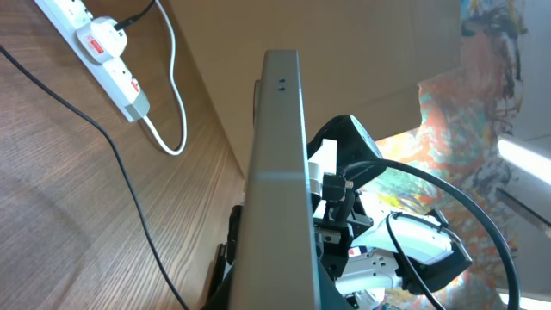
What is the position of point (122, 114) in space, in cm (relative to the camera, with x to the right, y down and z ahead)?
(-24.4, -6.4, 44.1)

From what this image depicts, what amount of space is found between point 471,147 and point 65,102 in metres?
3.035

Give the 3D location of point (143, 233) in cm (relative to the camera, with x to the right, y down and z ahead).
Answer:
(-19.6, 11.5, 40.9)

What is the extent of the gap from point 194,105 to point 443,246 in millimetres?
633

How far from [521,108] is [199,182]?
9.662ft

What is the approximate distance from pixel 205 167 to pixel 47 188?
42.1 centimetres

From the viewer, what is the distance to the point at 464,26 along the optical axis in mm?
2137

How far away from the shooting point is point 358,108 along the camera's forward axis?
0.912 meters

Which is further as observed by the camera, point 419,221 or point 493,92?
point 493,92

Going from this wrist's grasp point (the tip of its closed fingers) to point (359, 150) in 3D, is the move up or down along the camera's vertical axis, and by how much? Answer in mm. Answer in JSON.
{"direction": "up", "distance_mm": 39}

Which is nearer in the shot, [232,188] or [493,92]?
[232,188]

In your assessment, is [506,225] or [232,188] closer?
[232,188]

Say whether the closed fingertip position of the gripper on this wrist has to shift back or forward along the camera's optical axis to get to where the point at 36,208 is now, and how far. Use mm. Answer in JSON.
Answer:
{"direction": "forward", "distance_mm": 175}

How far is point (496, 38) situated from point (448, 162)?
1.089 m

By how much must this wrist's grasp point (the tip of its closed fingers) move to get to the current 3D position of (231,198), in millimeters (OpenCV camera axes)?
(-131, 93, 727)

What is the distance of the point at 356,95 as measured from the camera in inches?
35.07

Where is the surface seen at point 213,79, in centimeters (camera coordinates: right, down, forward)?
(-19.4, -23.7, 87.2)

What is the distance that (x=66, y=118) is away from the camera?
33.5 centimetres

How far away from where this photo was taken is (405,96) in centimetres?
89.9

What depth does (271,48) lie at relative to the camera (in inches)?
32.38

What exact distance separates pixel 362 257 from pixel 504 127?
9.154ft

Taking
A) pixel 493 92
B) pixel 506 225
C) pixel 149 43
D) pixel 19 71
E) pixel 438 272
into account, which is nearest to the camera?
pixel 19 71

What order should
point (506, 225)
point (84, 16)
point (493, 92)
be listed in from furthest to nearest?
point (506, 225) > point (493, 92) > point (84, 16)

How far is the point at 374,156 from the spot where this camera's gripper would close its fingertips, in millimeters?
192

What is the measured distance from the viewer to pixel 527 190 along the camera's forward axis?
8.931 feet

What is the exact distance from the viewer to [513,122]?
245.7 centimetres

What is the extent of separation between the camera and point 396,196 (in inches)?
110.06
